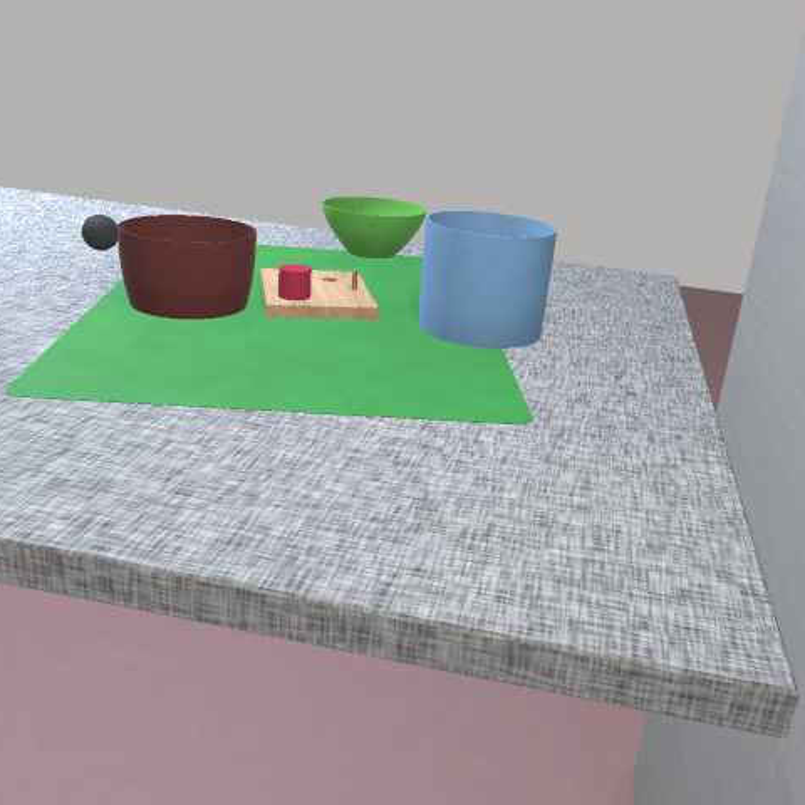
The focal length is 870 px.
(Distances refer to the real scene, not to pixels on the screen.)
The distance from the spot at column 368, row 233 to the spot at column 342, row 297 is 0.23 meters.
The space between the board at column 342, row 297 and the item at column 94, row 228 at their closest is 0.20 meters.
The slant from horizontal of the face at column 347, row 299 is 1 degree.
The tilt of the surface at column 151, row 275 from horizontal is 85 degrees.
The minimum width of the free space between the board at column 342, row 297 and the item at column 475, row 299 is 0.04 meters.
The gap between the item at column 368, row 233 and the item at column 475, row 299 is 0.20 meters.
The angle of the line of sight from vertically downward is 68 degrees.
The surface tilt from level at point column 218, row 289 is 82 degrees.
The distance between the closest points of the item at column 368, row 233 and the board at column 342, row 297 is 0.11 meters.
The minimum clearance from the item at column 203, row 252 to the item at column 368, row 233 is 0.21 meters.
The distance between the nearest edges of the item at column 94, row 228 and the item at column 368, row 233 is 0.25 meters.
